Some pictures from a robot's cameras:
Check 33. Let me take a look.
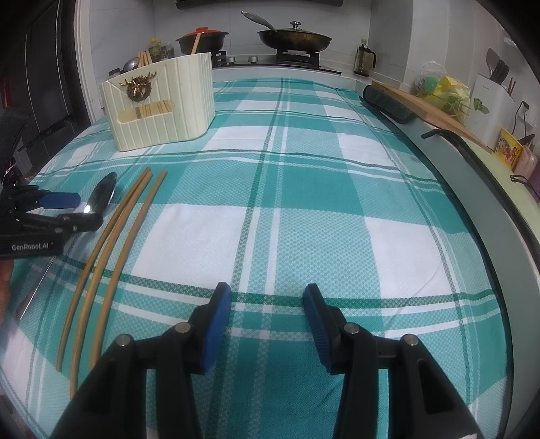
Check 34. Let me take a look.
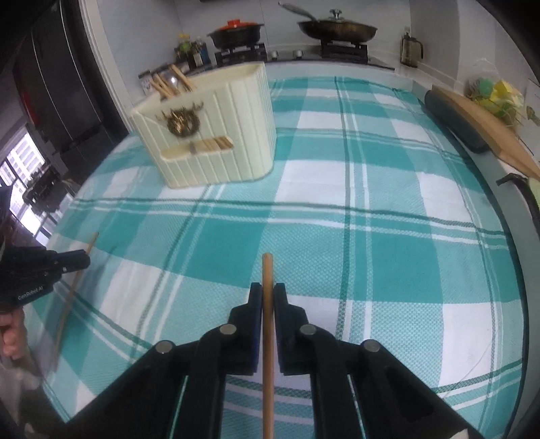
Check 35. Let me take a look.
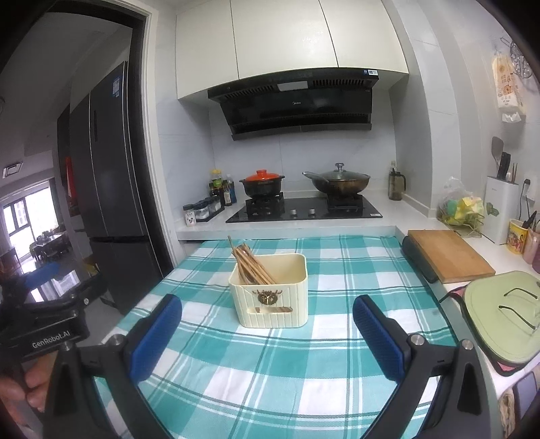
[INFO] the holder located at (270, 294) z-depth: 15.3 in
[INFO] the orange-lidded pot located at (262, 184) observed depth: 40.9 in
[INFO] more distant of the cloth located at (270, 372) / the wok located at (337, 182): the wok
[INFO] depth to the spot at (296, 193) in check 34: 8.7 in
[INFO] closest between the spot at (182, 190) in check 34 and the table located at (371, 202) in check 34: the table located at (371, 202) in check 34
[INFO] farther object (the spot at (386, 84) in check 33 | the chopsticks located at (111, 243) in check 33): the spot at (386, 84) in check 33
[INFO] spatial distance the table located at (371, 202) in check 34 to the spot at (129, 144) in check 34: 22.5 in
